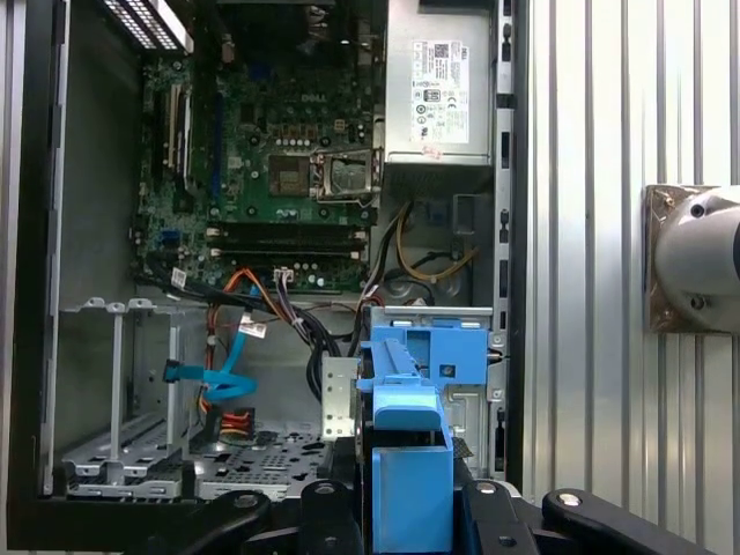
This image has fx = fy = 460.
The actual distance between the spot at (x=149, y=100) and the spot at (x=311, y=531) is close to 19.9 inches.
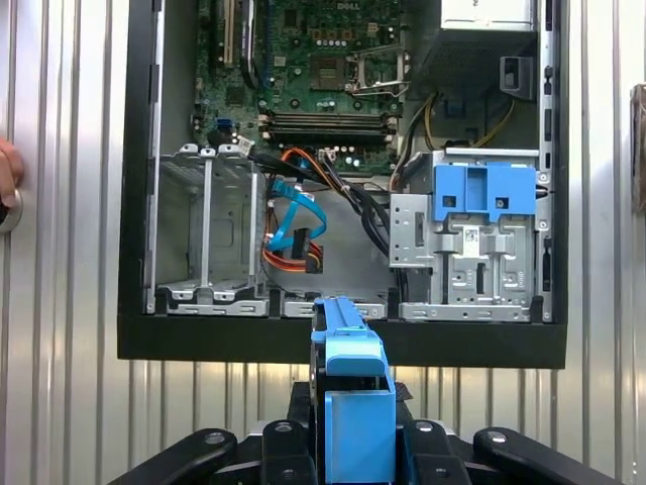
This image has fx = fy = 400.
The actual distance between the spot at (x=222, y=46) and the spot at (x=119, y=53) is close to 5.5 inches.
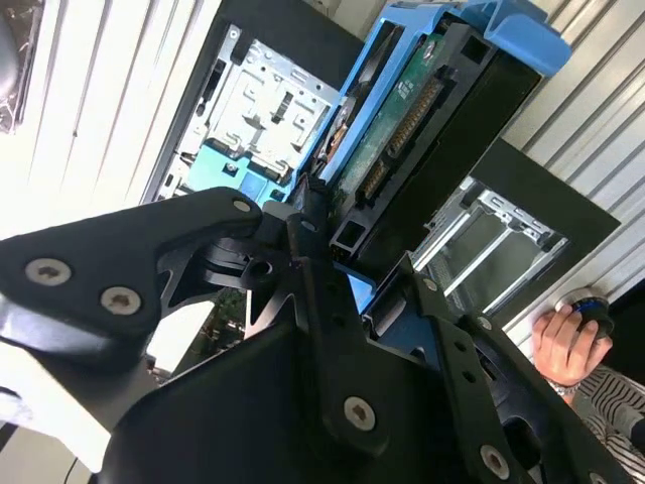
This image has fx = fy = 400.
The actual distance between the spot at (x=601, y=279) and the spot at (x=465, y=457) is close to 25.6 inches.
